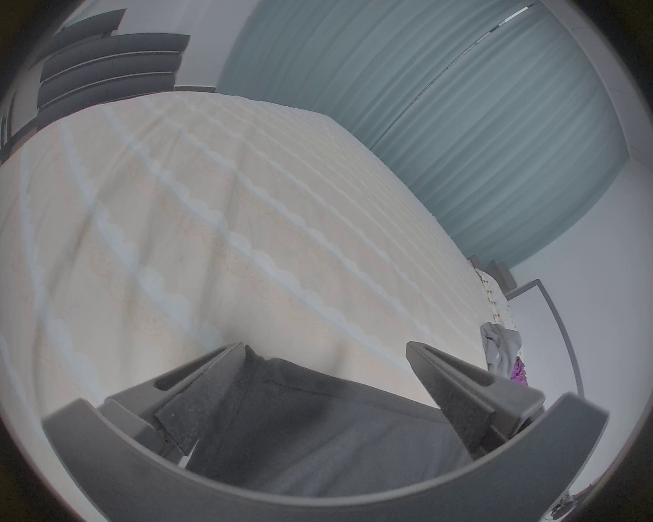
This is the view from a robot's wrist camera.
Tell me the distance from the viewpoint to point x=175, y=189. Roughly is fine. 134 millimeters
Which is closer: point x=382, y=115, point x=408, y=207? Point x=408, y=207
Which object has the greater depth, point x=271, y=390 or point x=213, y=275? Point x=213, y=275
